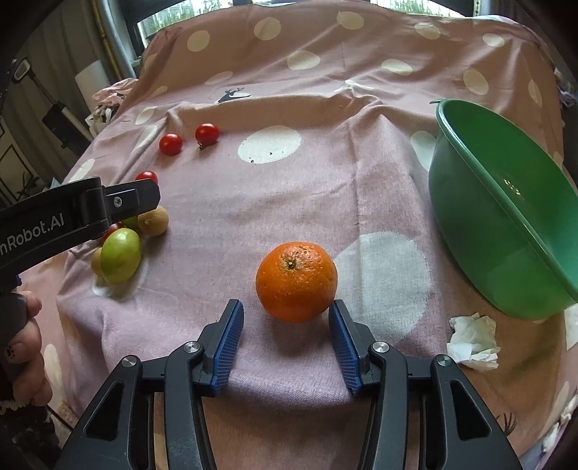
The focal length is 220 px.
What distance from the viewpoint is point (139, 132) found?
265mm

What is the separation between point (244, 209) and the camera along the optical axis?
6.74 inches

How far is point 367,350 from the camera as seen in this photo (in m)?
0.077

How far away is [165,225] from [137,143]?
7.84 inches

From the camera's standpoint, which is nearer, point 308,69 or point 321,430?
point 321,430

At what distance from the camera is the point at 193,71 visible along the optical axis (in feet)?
1.301

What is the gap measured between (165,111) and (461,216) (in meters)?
0.432

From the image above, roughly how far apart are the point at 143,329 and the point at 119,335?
0.021m

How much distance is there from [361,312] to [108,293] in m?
0.189

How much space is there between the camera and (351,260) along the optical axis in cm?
13.2

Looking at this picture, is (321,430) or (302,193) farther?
(302,193)

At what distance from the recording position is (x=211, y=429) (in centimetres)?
8.5

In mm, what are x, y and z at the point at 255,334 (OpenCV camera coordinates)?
(-19, 49, 121)

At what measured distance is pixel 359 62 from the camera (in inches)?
12.38

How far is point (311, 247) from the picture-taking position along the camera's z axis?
0.363 ft

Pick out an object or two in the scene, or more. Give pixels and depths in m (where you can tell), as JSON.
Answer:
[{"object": "green bowl", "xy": [506, 202]}, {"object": "crumpled white tissue", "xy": [473, 342]}, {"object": "orange", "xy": [296, 281], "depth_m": 0.099}]

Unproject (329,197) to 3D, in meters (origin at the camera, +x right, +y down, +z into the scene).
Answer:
(0.032, -0.038, 0.166)

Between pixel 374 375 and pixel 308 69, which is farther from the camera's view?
pixel 308 69
